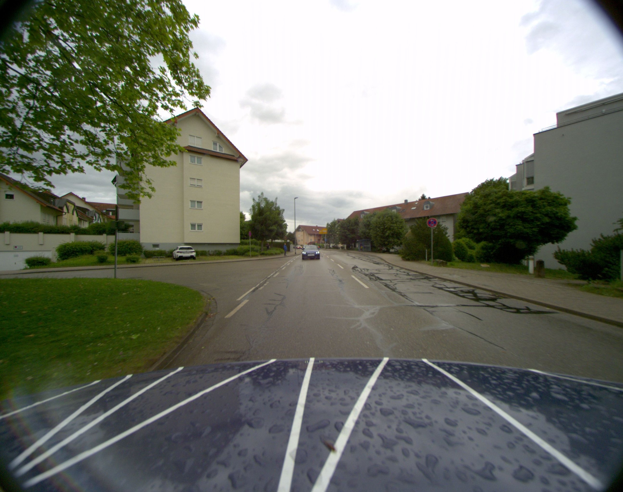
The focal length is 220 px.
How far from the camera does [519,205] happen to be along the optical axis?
1186 centimetres

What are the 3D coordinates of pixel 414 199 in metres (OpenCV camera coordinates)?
(26.52, -12.72, 57.10)

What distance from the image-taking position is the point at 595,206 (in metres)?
16.4

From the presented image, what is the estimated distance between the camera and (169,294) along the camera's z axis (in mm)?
6910

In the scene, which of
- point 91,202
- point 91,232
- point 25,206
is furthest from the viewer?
point 91,202

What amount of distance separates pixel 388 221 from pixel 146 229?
109 feet

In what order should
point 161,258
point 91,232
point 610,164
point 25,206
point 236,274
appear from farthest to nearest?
point 25,206, point 91,232, point 161,258, point 610,164, point 236,274

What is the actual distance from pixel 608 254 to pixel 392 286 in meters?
6.16

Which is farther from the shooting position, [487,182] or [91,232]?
[487,182]

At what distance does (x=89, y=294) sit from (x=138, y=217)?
83.5 ft

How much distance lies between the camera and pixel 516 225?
11802mm

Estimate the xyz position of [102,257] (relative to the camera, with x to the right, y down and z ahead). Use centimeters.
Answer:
(-1676, 76, 1750)

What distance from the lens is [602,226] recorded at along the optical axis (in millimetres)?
16182

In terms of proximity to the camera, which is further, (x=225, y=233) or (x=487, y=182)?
(x=487, y=182)

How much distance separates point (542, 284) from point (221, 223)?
29505 millimetres

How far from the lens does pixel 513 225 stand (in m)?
11.9

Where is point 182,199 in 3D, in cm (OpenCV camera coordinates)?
(-1639, -622, 2759)

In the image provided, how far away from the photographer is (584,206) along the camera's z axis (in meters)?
16.8

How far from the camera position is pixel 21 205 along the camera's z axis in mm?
32414

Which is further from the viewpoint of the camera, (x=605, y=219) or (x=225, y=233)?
(x=225, y=233)

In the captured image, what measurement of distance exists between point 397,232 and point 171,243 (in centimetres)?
3141

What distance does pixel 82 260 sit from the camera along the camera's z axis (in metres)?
17.9

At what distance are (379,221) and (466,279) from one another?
90.7 ft
